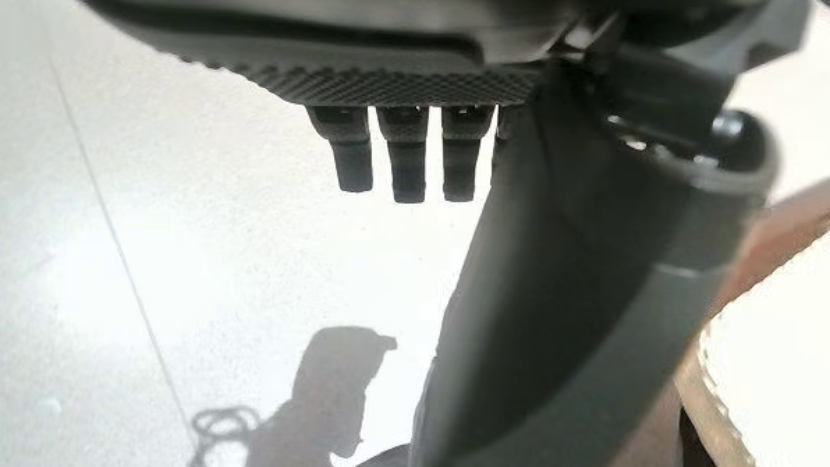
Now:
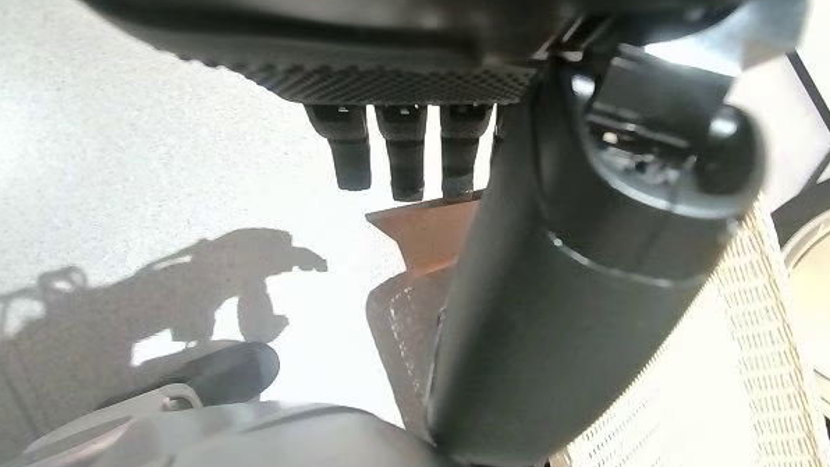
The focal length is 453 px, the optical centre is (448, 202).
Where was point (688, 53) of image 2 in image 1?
moved
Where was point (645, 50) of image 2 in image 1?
moved
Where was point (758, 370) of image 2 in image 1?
out of view
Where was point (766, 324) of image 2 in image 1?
out of view
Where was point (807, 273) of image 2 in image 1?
out of view
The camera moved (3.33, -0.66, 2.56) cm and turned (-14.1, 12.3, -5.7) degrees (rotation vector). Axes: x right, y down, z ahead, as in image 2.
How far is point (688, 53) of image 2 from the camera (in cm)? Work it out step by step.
Match in image 1: it moved, so can't triangulate
Estimated depth ≈ 5.7 cm
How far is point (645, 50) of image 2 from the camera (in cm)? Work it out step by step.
Match in image 1: it moved, so can't triangulate
Estimated depth ≈ 5.7 cm
